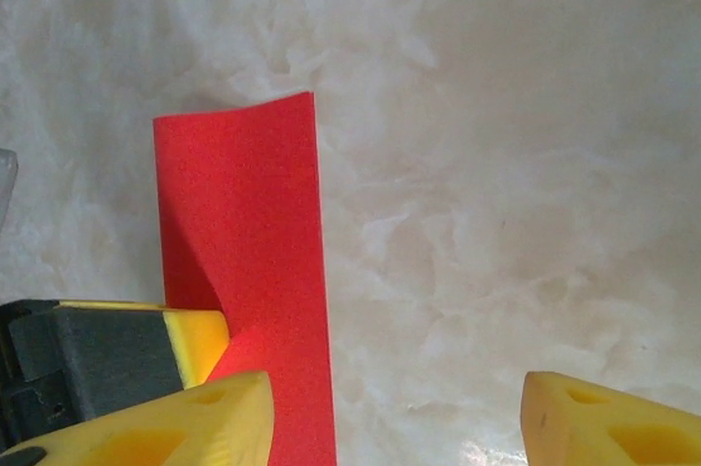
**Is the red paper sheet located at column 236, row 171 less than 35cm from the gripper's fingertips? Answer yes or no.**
yes

